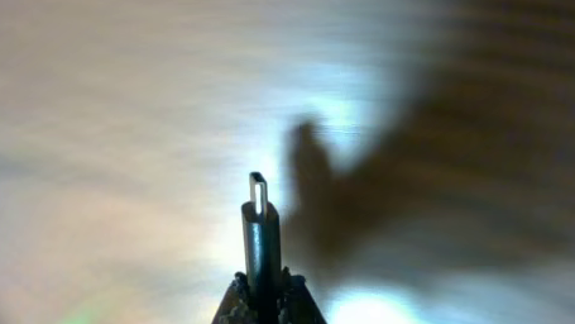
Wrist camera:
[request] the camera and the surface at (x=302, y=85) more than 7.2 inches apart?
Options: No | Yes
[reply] No
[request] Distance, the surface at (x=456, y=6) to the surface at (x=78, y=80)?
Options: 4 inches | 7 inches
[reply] 4 inches
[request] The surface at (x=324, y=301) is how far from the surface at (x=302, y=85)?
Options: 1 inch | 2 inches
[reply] 2 inches
